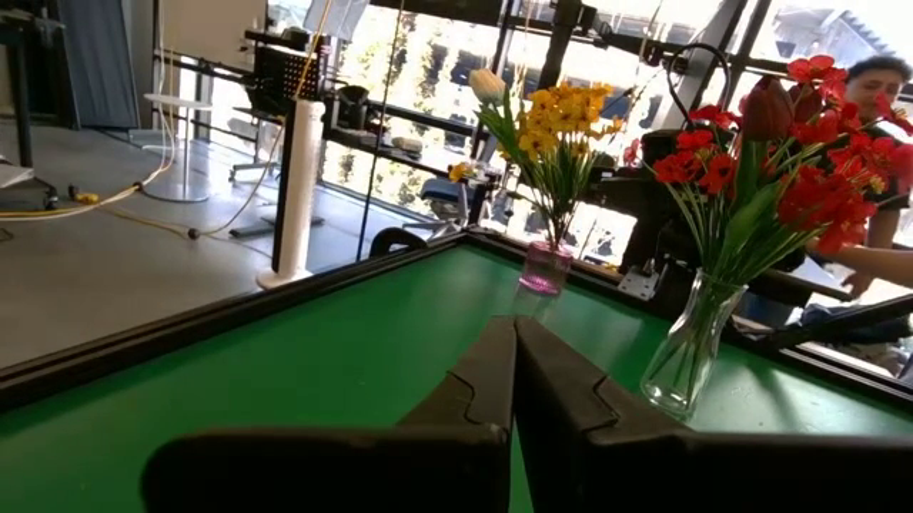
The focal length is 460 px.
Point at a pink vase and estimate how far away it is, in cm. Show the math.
Location: (547, 265)
Opposite edges: (525, 262), (565, 275)
Size in pixels = sqrt((565 - 525)^2 + (275 - 262)^2) = 42 px
True size ≈ 6.3 cm
Distance = focal length * true size / size in pixels = 460 * 6.3 / 42 = 69.0 cm
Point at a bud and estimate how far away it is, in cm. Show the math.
Location: (768, 106)
Opposite edges: (767, 76), (767, 140)
Size in pixels = 140 - 76 = 64 px
True size ≈ 4.4 cm
Distance = focal length * true size / size in pixels = 460 * 4.4 / 64 = 31.6 cm
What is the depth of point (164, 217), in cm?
271.4
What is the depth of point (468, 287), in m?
0.643
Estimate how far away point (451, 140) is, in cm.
363.6
